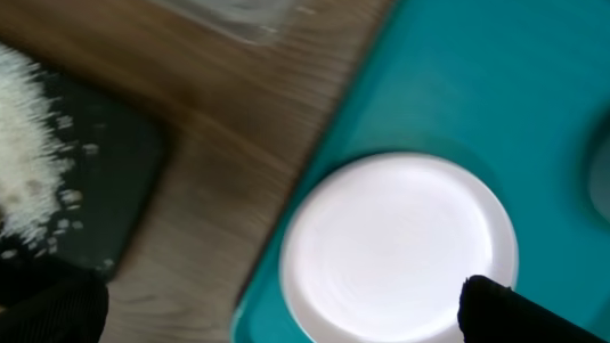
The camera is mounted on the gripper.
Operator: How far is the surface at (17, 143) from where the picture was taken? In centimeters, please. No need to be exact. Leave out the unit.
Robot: 28
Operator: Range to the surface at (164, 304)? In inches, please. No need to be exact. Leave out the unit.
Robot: 13
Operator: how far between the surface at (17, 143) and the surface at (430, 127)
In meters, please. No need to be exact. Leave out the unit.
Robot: 0.33
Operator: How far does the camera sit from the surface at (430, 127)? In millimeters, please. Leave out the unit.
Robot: 299
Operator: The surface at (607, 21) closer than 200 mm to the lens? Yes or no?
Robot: No.
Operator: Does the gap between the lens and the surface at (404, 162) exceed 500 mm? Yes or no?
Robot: No.
